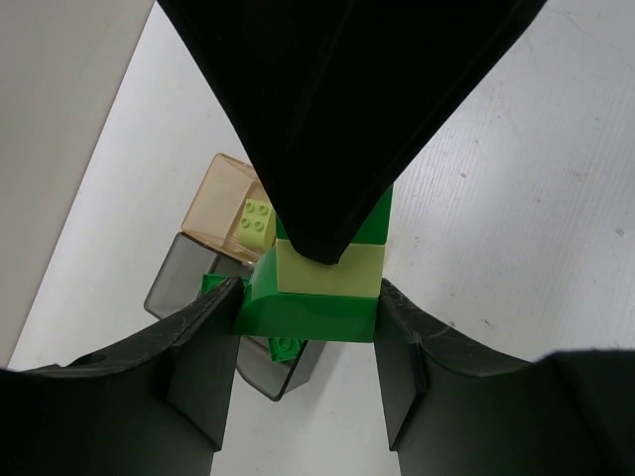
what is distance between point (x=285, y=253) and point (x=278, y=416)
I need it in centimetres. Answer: 29.4 cm
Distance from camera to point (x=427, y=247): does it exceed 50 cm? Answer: no
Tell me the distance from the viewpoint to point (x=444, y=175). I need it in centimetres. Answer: 34.4 cm
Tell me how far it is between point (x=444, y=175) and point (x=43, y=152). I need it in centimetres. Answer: 45.7 cm
